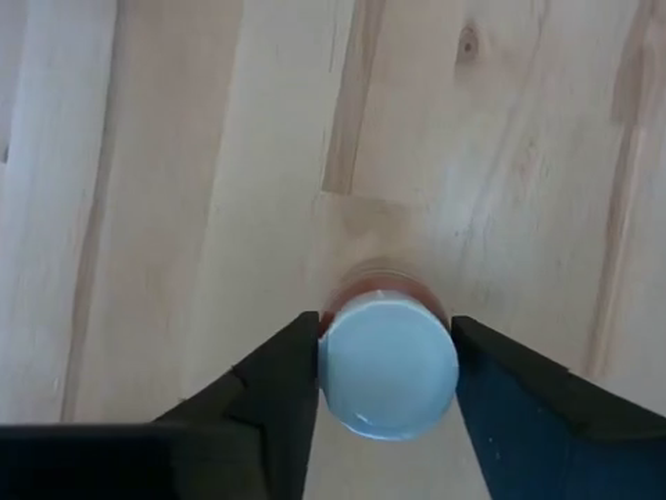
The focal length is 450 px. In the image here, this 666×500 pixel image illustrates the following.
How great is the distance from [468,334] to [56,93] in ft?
0.618

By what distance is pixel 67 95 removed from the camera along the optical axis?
0.611 feet

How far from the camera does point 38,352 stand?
0.626 feet

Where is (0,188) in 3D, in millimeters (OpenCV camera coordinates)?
(-138, -26, 189)

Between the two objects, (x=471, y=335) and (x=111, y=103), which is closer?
(x=471, y=335)

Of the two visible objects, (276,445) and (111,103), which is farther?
(111,103)

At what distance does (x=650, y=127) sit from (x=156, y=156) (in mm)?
199

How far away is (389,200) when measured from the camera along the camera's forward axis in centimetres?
18.1

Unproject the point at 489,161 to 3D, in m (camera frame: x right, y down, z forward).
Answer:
(0.063, -0.035, 0.178)

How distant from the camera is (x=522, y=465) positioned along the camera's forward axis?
0.234 ft

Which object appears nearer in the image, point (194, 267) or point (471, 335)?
point (471, 335)

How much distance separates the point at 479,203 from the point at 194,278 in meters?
0.120

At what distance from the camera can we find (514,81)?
0.580ft

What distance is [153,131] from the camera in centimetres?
18.5

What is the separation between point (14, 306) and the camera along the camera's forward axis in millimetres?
191

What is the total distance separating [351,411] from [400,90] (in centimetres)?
13.4

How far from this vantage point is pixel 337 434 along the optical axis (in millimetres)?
185

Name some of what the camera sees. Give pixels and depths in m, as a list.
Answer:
- pale cap (386,371): 0.086 m
